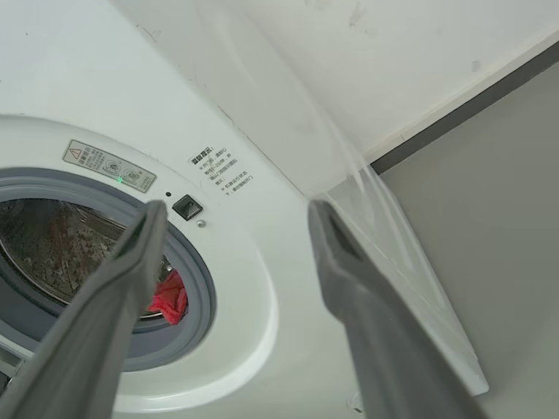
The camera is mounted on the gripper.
shallower of pixel (291, 11) and pixel (283, 269) ... pixel (283, 269)
pixel (0, 52) observed depth (meters) ... 0.229
more remote of pixel (127, 178) and pixel (364, 347) ... pixel (127, 178)
depth at pixel (538, 215) (meters) ... 0.648
pixel (0, 52) to pixel (127, 178) straight line (meters) ... 0.138
pixel (488, 111) z distance from camera (meters) ... 0.877
